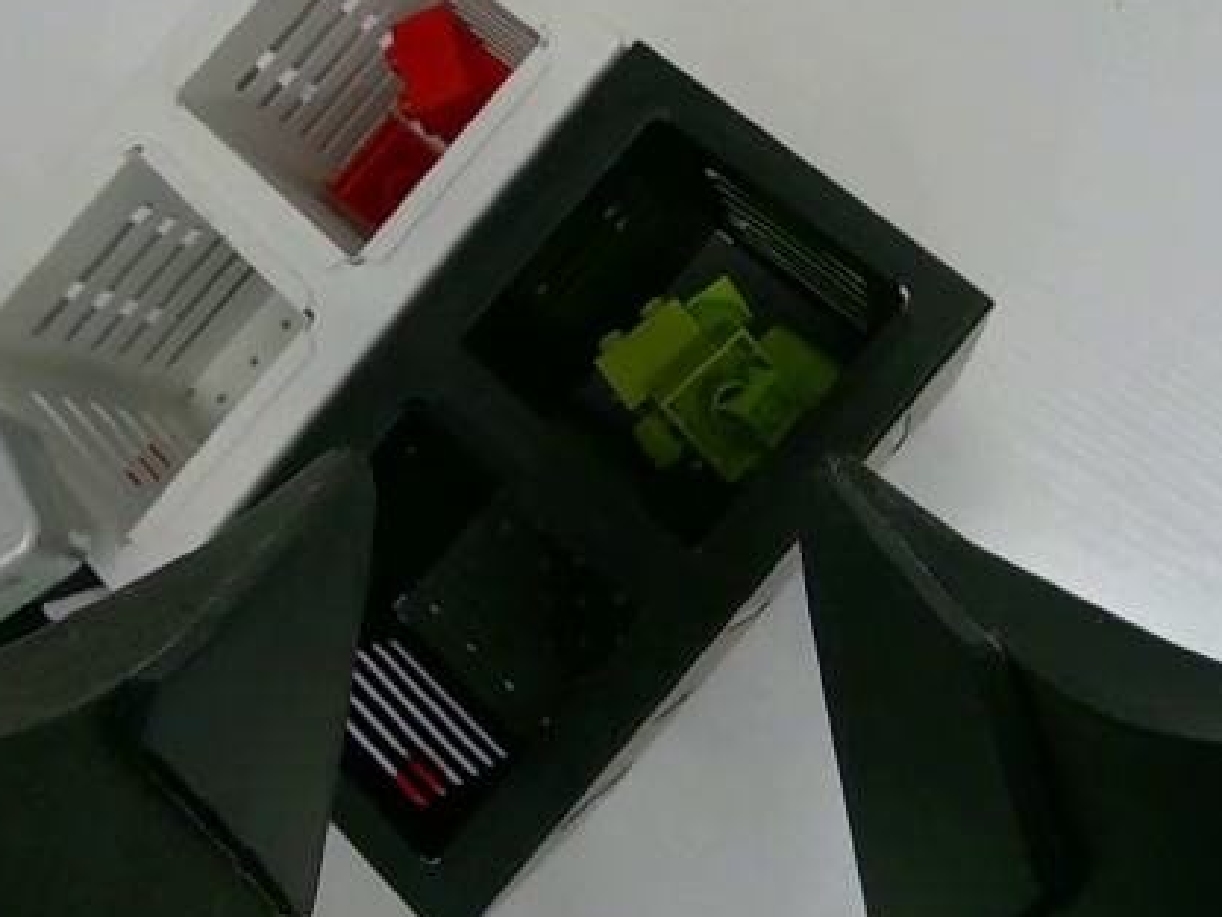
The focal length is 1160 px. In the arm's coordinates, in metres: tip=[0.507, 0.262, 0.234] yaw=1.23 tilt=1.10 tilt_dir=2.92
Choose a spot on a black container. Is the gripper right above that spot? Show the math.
Black container: at (633, 192)
Going straight down, the gripper lands at: (710, 519)
Error right in the image ≈ -0.021 m
Error up in the image ≈ 0.085 m
Image right, in the arm's axes = (cos(yaw), sin(yaw)) = (cos(1.23), sin(1.23)) = (0.334, 0.942)
Image up, in the arm's axes = (-sin(yaw), cos(yaw)) = (-0.942, 0.334)
Move = error right × image right + error up × image up = -0.021 × (0.334, 0.942) + 0.085 × (-0.942, 0.334) = (-0.087, 0.009) m
New position = tip + move = (0.507, 0.262) + (-0.087, 0.009) = (0.420, 0.271) m
Distance to move = √((-0.087)² + 0.009²) = 0.087 m
Lined up (within 0.02 m)? 0.087 ≥ 0.02, so no
